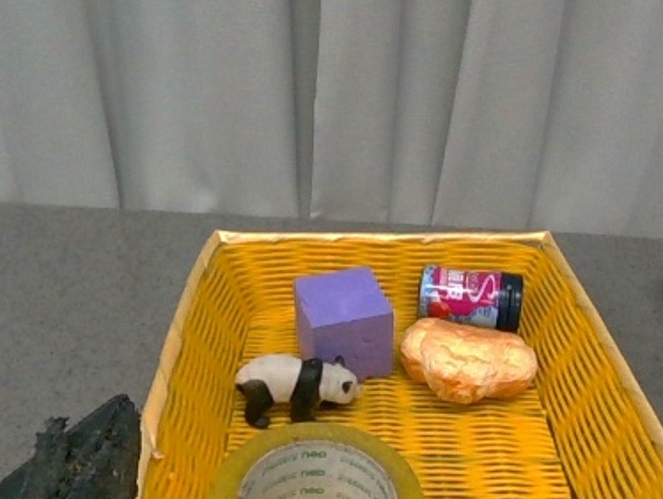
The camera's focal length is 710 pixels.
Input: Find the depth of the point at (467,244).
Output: Close to 576 mm.
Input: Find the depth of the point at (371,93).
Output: Close to 647 mm.
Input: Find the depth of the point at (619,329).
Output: Close to 578 mm.
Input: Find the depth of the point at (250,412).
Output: Close to 460 mm.
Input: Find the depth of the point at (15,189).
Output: Close to 732 mm.
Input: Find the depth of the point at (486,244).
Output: Close to 576 mm.
